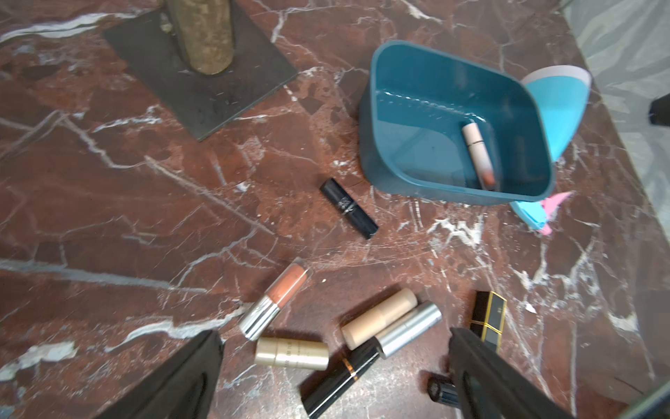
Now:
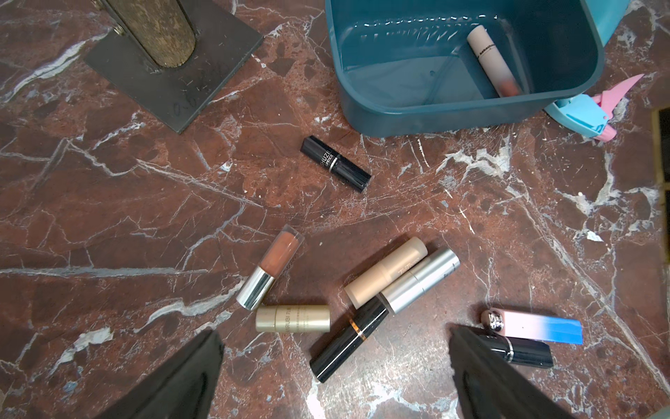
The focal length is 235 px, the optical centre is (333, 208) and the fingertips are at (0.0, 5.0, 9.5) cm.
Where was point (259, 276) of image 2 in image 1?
[264, 306]
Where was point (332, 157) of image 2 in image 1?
[349, 203]
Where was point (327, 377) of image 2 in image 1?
[319, 415]
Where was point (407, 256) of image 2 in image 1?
[400, 305]
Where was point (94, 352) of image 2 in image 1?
[46, 371]
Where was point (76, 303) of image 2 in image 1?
[34, 307]
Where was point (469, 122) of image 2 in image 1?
[456, 199]
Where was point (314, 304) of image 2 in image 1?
[311, 340]
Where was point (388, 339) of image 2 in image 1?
[373, 382]
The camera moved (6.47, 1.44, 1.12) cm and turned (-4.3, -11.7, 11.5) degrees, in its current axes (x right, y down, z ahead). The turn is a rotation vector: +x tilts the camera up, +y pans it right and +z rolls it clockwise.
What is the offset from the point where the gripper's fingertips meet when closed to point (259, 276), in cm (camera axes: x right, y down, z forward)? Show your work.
In image 1: (264, 306)
Lens distortion: small
Corrected for the turn = (264, 306) rotated by (4.3, 11.7, -11.5) degrees = (333, 290)
Shift in x = 333 − 259 = 74 px
Pixels from centre = 333 − 333 = 0 px
Depth = (focal length × move right − pixels from centre × move ahead) ÷ shift = (235 × 6.47 − 0 × 1.12) ÷ 74 = (1520.45 − 0) ÷ 74 = 1520.45 ÷ 74 = 20.5 cm
Right of the camera ≈ -6.5 cm
Down from the camera ≈ 5.6 cm
Offset = (right, down, depth) − fingertips = (-6.5, 5.6, 20.5) − (0.0, 5.0, 9.5) = (-6.5, 0.6, 11.0) cm
Would closing now pinch that exact spot? no
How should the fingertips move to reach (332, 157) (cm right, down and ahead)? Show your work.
In image 1: (349, 203)
Lens distortion: small
Corrected for the turn = (349, 203) rotated by (4.3, 11.7, -11.5) degrees = (395, 177)
Shift in x = 395 − 332 = 63 px
Pixels from centre = 395 − 333 = 62 px
Depth = (focal length × move right − pixels from centre × move ahead) ÷ shift = (235 × 6.47 − 62 × 1.12) ÷ 63 = (1520.45 − 69.44) ÷ 63 = 1451.01 ÷ 63 = 23.0 cm
Right of the camera ≈ -0.1 cm
Down from the camera ≈ -4.7 cm
Offset = (right, down, depth) − fingertips = (-0.1, -4.7, 23.0) − (0.0, 5.0, 9.5) = (-0.1, -9.7, 13.5) cm
Would closing now pinch that exact spot? no
